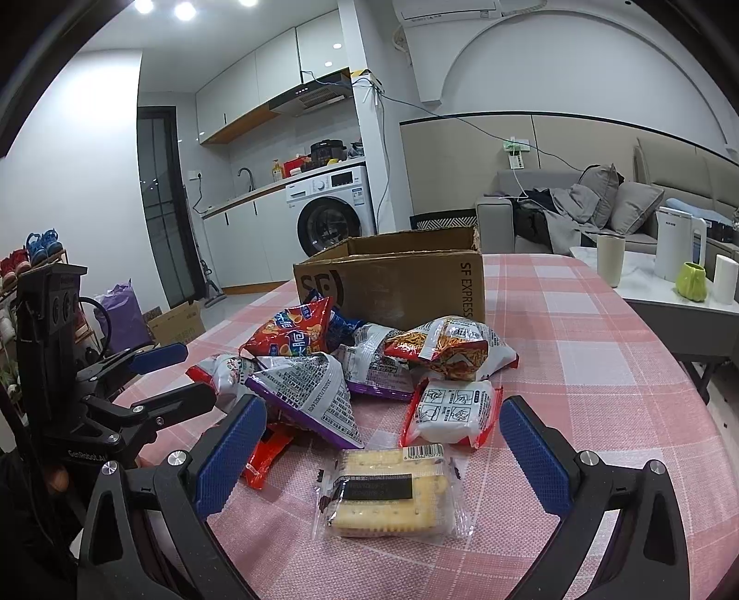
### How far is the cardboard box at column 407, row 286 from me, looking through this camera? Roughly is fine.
Estimated at 1 ft.

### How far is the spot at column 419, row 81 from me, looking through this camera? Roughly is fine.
Estimated at 7 ft.

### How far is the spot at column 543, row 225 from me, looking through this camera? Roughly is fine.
Estimated at 5 ft.

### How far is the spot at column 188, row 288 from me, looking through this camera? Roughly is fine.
Estimated at 8 ft.

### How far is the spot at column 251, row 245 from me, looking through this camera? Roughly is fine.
Estimated at 9 ft.

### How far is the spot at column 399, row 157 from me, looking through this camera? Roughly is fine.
Estimated at 8 ft.

